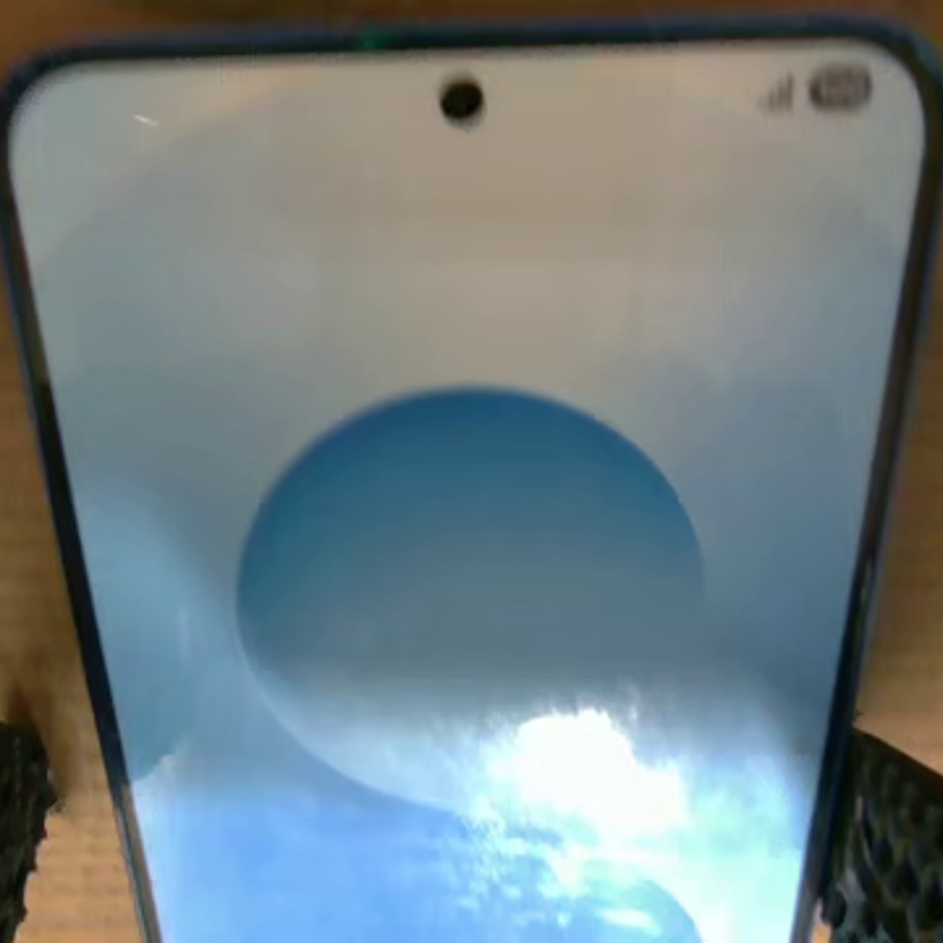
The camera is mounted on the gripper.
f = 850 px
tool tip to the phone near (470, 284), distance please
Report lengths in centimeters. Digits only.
5.4
